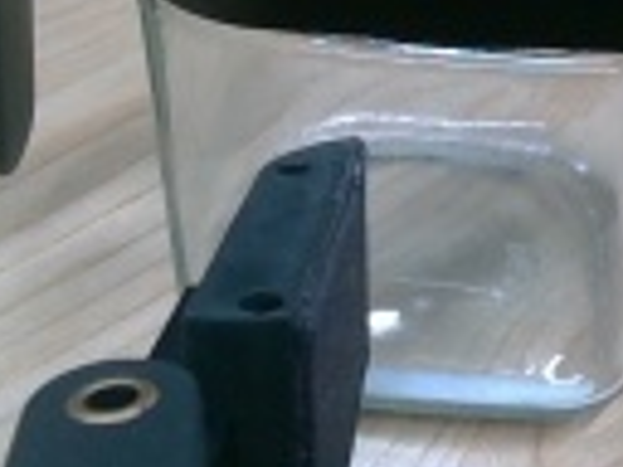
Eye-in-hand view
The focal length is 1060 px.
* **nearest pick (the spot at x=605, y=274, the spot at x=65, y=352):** the spot at x=605, y=274
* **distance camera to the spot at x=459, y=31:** 0.109 m
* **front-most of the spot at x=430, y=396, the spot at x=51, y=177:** the spot at x=430, y=396
